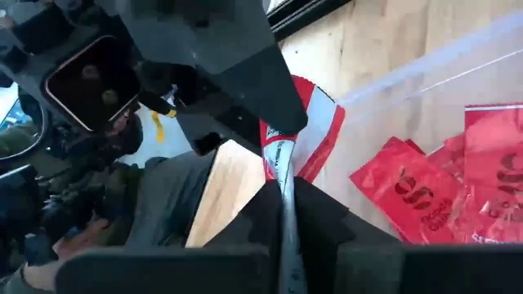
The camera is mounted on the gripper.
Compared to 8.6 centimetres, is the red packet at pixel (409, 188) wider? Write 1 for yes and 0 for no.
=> 0
